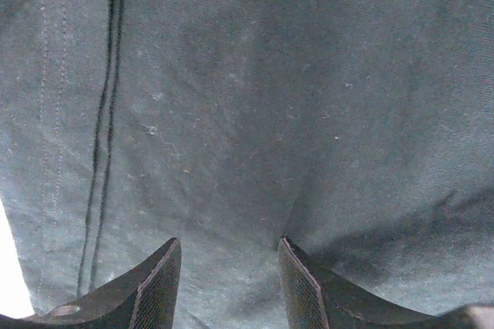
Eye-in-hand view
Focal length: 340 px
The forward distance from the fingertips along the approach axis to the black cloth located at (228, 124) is 1.6 centimetres.
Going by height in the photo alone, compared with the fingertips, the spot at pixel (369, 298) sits lower.
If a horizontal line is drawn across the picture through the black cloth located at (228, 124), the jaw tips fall below it.
